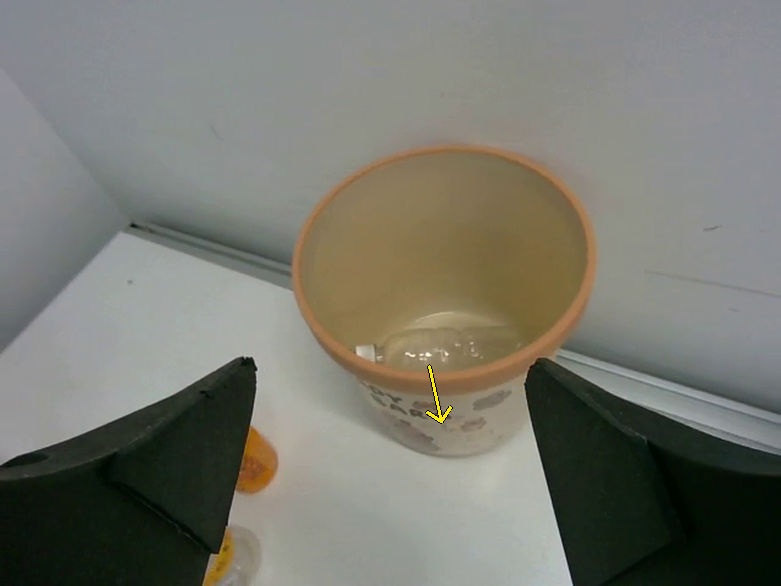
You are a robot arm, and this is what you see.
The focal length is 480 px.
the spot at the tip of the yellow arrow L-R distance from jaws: right: 40 mm
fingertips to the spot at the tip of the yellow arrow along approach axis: 108 mm
